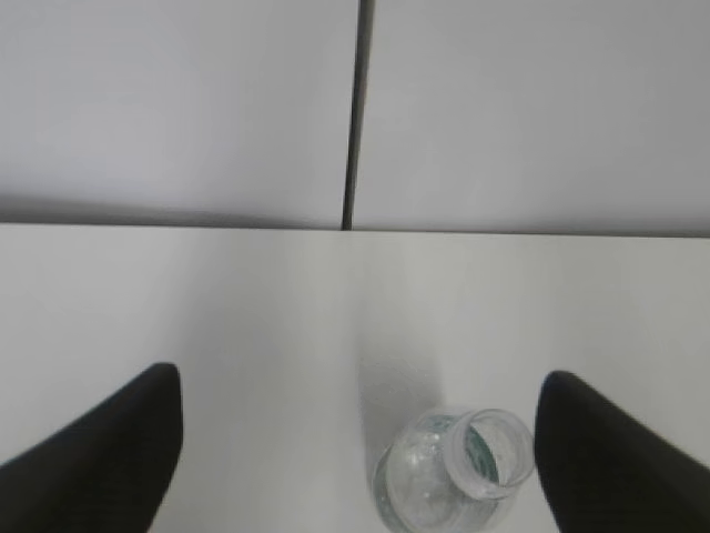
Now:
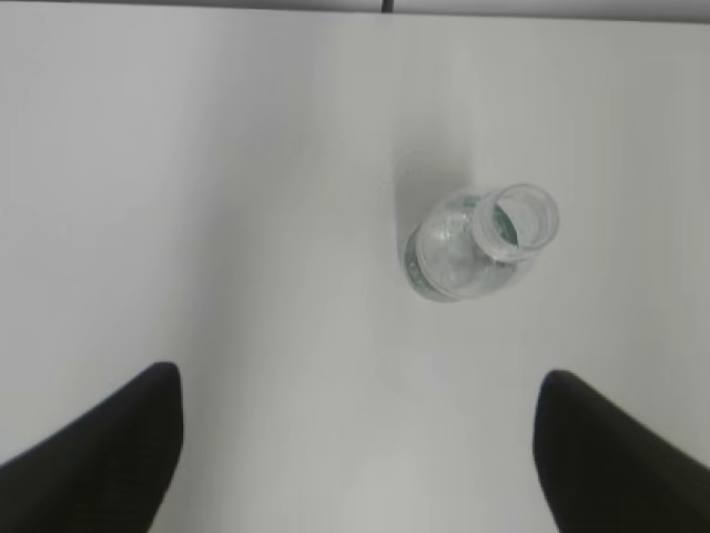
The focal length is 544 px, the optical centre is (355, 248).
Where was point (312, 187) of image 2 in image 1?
[271, 405]
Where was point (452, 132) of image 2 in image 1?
[417, 343]
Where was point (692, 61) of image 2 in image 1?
[639, 272]
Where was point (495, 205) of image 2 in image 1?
[468, 428]
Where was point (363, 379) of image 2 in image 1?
out of view
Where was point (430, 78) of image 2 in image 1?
[392, 290]
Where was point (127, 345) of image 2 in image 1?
out of view
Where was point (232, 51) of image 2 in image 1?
[196, 269]
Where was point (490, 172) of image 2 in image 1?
[460, 384]
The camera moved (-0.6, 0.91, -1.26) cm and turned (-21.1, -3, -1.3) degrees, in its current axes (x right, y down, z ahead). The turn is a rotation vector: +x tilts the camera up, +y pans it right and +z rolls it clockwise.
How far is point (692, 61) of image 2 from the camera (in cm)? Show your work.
Same point in image 1: (639, 272)
Lens distortion: small
Without the rotation = (639, 272) rotated by (21.1, 3, 1.3) degrees = (694, 70)
Parallax in y = 70 - 61 = 9 px, too small to triangulate
Depth ~ 42.5 cm
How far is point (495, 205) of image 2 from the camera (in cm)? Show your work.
Same point in image 1: (468, 428)
Lens distortion: small
Without the rotation = (468, 428) rotated by (21.1, 3, 1.3) degrees = (490, 225)
Parallax in y = 225 - 205 = 20 px
Pixels from centre = 225 - 248 = -23 px
Depth = (focal length * move down - pixels from centre * move ahead) / parallax = (544 * 0.91 - (-23) * (-1.26)) / 20 = (495.04 - 28.98) / 20 = 466.06 / 20 = 23.3 cm
